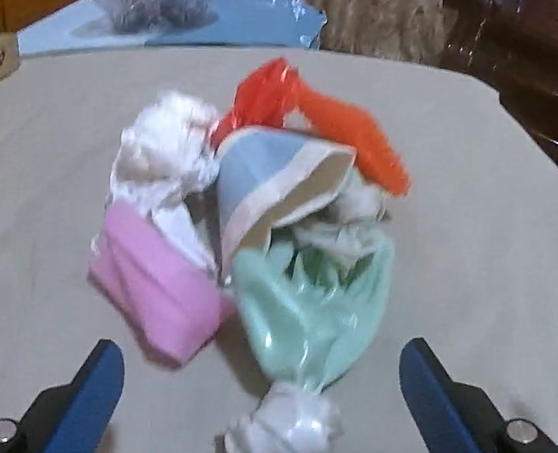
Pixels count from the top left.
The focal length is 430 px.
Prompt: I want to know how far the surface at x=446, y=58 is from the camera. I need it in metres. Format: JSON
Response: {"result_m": 1.238}

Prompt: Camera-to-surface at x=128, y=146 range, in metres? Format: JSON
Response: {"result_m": 0.229}

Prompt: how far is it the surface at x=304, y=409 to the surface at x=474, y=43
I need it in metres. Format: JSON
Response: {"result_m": 1.396}

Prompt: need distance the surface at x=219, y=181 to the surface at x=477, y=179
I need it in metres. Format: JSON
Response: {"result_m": 0.213}

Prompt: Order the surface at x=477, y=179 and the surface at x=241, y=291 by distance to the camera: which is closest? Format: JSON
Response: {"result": "surface at x=241, y=291"}

